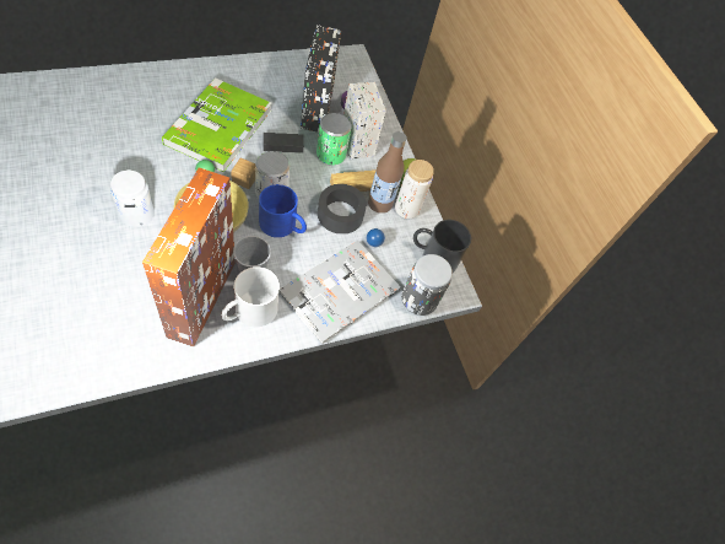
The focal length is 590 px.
between the spot at pixel (113, 171) and the jar located at (426, 284) which is further from camera
=> spot at pixel (113, 171)
What's the depth of the spot at pixel (49, 316) in this frame? Answer in feet.
=> 3.9
The spot at pixel (324, 149) from the spot at pixel (234, 178), distance? Answer in feet.
=> 0.7
Between the jar located at (426, 284) and the mug located at (254, 291), how far is it? Answer in feet.
=> 1.2
Tell me if the spot at pixel (212, 226) is farther away than the spot at pixel (234, 178). Yes or no?
=> No
Tell me the distance from the viewpoint to the spot at pixel (128, 165). Answer in feet.
=> 4.5
